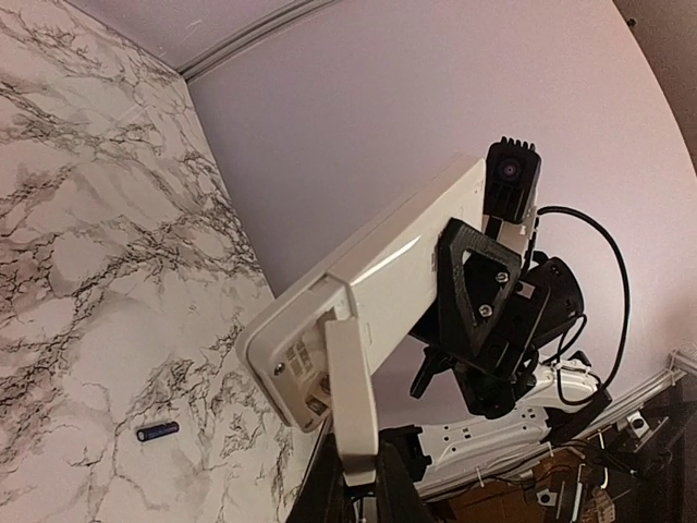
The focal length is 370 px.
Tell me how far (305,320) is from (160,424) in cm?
24.0

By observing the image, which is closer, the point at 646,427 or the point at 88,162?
the point at 88,162

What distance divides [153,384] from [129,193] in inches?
8.15

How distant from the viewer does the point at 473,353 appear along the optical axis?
0.601ft

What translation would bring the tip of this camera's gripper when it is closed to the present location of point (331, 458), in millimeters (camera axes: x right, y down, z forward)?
(-7, -7, -11)

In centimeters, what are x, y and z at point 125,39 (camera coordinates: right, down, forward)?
(-36.1, -36.0, 42.3)

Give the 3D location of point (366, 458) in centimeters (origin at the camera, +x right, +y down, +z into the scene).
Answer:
(0.3, 4.6, 8.2)

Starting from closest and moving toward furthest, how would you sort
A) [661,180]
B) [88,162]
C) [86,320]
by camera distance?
[86,320] < [88,162] < [661,180]

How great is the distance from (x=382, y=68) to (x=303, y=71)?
15.2cm

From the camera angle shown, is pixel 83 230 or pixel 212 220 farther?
pixel 212 220

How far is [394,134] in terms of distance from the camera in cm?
63.0

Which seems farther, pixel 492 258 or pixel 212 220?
pixel 212 220

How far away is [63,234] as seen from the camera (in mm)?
235

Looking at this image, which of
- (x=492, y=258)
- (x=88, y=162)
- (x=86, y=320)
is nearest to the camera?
(x=492, y=258)

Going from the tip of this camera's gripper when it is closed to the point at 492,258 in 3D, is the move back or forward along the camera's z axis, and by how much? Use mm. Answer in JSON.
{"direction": "forward", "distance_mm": 84}

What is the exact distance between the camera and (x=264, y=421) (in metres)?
0.418

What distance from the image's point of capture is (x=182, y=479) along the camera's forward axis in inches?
9.79

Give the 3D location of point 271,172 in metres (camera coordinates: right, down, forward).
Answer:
(-0.156, -0.179, 0.657)

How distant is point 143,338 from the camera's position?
0.943ft

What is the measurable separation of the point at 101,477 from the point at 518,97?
0.789m

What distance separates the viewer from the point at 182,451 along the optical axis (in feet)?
0.874

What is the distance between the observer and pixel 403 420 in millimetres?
684

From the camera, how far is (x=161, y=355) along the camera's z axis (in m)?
0.301

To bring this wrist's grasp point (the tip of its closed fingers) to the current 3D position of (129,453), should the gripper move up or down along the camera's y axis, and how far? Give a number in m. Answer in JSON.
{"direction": "down", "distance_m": 0.083}

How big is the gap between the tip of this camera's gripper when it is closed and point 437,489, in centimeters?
73.5

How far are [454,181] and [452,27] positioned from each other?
646 millimetres

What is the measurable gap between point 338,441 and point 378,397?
636 mm
